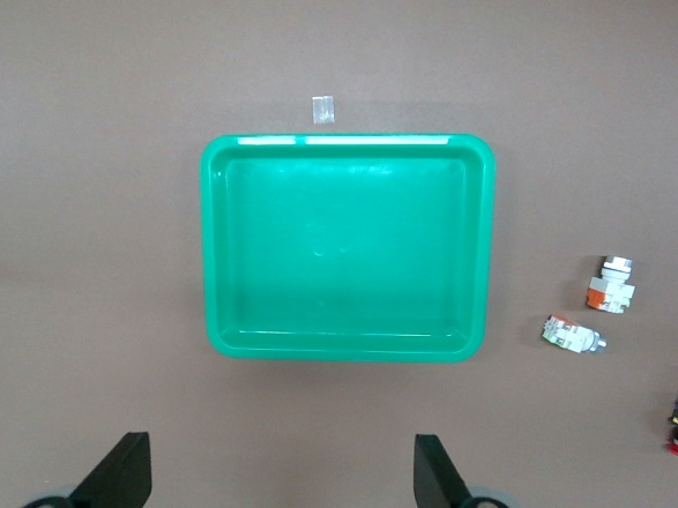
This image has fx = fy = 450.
[request] Whether the green tray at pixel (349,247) is to the gripper's right.
a: Yes
b: No
[reply] a: Yes
[request] Quick one: in the hand's frame, is the green tray up or down from the tool line, and how far?
a: down 6.2 cm
b: up 6.2 cm
[reply] b: up 6.2 cm
[request] What's the approach-axis offset to the green tray from the fingertips?
a: 70.8 cm
b: 38.5 cm
[reply] b: 38.5 cm
